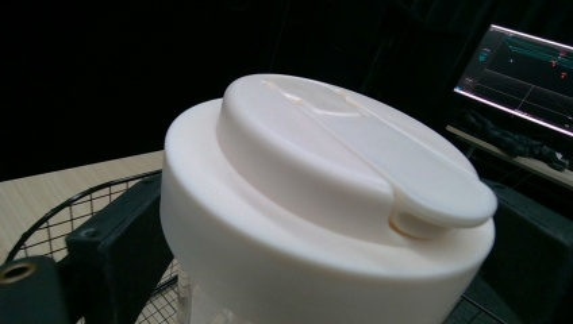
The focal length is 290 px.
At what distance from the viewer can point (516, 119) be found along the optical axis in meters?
1.396

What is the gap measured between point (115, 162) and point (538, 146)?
4.733 feet

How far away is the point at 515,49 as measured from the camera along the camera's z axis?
135.7 cm

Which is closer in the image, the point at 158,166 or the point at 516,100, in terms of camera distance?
the point at 158,166

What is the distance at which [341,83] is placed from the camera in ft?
4.763

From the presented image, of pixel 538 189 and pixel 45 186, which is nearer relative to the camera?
pixel 45 186

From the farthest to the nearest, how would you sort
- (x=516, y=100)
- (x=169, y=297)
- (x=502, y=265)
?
(x=516, y=100) → (x=169, y=297) → (x=502, y=265)

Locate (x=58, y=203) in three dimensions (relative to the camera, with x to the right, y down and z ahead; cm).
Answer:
(-30.2, 5.4, 38.8)

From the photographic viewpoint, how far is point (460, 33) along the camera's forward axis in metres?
1.244

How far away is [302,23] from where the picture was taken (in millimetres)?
1394

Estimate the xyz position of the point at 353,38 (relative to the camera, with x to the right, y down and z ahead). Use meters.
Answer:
(0.315, -0.578, 1.354)

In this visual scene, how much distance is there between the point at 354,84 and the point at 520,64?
30.37 inches

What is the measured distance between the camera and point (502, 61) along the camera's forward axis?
1.393 metres

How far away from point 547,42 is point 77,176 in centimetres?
179.5

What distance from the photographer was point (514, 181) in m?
1.537

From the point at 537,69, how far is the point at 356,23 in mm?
853

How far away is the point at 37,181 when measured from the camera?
410mm

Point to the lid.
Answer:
(325,182)
